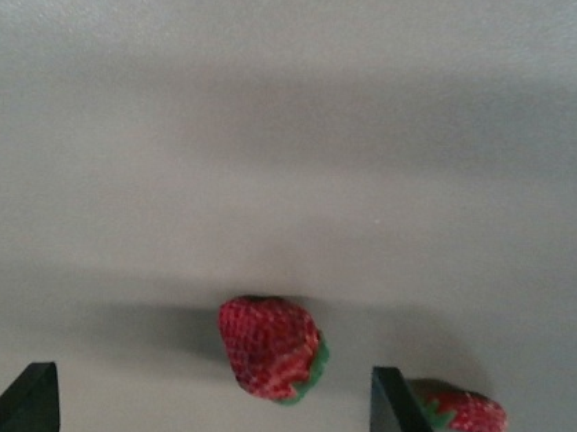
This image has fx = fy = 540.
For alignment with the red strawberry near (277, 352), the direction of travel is right.
